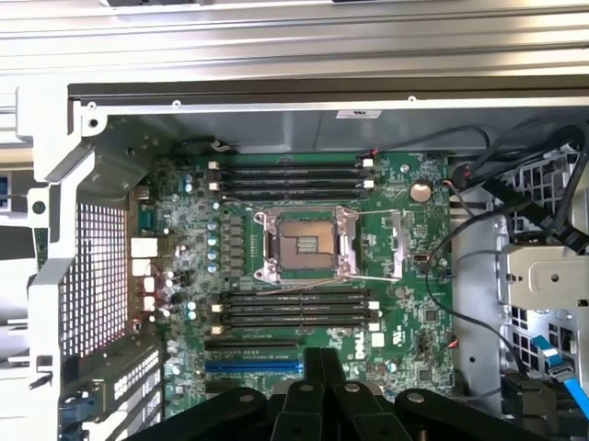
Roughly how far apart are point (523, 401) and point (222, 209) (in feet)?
1.002

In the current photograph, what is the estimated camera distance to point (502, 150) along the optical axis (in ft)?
1.075

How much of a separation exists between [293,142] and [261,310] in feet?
0.536

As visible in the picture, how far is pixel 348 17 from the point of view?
375 mm

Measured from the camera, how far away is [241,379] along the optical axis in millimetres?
355

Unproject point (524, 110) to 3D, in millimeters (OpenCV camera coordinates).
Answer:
(142, -71, 222)

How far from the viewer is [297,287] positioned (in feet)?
1.167

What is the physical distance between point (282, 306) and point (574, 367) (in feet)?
0.801

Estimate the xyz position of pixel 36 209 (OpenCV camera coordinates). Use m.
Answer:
(-0.163, -0.009, 0.227)

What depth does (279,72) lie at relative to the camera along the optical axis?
37.5 cm

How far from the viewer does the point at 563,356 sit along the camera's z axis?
0.291 metres

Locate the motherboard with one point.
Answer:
[404, 276]

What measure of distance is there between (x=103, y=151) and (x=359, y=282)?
0.817 feet

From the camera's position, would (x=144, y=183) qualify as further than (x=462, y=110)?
Yes

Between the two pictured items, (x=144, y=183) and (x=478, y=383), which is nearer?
(x=144, y=183)

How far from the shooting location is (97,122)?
0.215 meters

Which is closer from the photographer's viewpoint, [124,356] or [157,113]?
[157,113]

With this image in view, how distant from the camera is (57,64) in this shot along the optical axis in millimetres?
382
